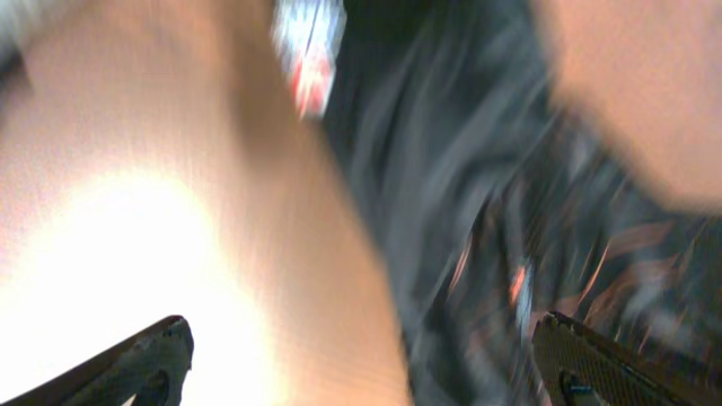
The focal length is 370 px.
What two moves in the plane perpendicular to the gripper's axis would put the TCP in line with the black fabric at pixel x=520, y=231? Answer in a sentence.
In gripper coordinates, pointing the fingers straight at the black fabric at pixel x=520, y=231 calls for a shift of 12.4 centimeters right and 7.5 centimeters down.
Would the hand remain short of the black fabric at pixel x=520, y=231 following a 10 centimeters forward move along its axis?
yes
